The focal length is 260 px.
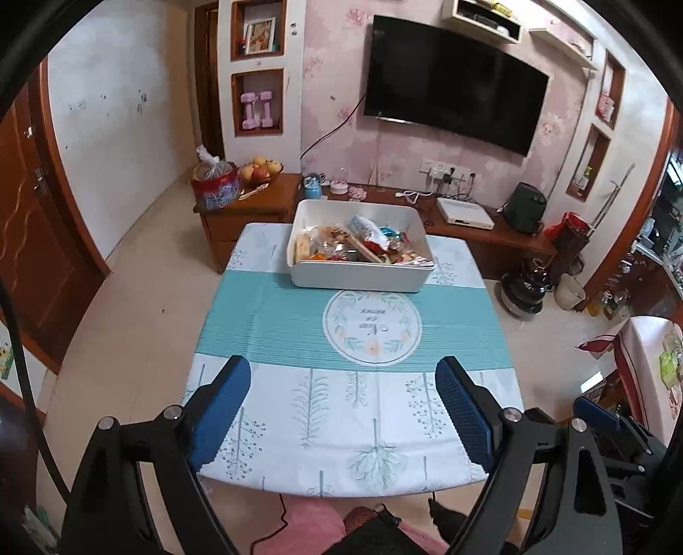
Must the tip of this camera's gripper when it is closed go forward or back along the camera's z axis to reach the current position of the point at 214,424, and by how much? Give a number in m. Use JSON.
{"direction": "back", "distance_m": 0.055}

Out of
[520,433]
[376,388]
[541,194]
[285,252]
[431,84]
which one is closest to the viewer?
[520,433]

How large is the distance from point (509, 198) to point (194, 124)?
10.258 ft

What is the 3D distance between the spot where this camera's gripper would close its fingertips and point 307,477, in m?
0.324

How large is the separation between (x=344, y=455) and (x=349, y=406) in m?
0.087

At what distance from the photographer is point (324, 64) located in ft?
3.292

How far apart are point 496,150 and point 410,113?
0.637 meters

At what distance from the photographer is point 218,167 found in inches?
41.36

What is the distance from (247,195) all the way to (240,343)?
93.5 centimetres

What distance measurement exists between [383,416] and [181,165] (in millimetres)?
2955

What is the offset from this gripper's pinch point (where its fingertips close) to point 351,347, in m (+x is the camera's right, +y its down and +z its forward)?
(0.023, 0.075, 0.359)

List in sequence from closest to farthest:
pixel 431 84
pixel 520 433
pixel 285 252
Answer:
pixel 520 433, pixel 285 252, pixel 431 84

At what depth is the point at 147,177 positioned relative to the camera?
67.70 inches

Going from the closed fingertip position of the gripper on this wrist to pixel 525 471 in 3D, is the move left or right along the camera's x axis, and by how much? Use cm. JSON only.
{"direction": "right", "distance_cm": 4.9}

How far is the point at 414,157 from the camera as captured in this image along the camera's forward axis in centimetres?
140.7

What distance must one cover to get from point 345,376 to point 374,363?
0.195 feet

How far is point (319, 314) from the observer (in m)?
0.538

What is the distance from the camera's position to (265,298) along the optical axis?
1.819 ft

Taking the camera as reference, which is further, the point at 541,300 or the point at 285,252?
the point at 541,300

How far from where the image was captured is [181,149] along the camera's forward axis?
212.6 centimetres

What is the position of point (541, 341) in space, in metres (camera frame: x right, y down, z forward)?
(1.310, 0.338, 1.308)

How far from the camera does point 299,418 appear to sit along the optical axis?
39.3cm

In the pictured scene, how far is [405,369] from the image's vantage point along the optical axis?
46.1 cm

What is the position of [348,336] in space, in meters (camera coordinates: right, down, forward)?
(0.017, 0.091, 0.505)

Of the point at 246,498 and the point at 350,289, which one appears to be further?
the point at 246,498

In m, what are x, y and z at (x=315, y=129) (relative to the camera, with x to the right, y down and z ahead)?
(-0.139, -0.919, 1.303)

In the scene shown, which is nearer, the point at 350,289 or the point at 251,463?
the point at 251,463
